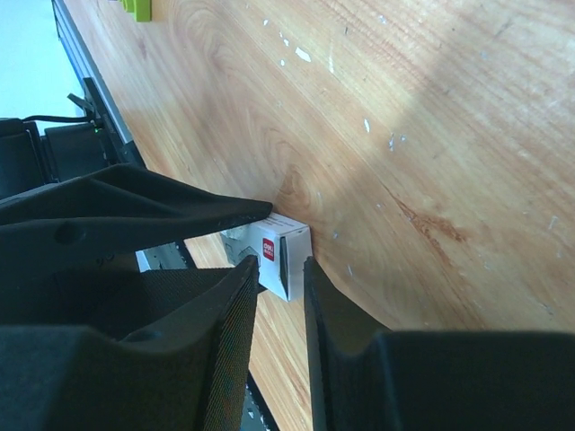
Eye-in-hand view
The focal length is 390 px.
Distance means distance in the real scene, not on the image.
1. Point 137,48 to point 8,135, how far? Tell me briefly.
Around 18.6 centimetres, point to point.
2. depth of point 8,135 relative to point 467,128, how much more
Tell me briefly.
My estimate is 28.7 centimetres.
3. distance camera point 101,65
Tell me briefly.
That's 42.3 centimetres.
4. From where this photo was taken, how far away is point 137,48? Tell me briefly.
Approximately 29.3 centimetres.
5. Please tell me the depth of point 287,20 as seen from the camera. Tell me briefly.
13.6 centimetres or so.
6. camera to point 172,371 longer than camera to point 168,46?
nope
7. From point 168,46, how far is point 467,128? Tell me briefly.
approx 20.8 centimetres
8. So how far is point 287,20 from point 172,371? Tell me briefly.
That's roughly 12.5 centimetres.
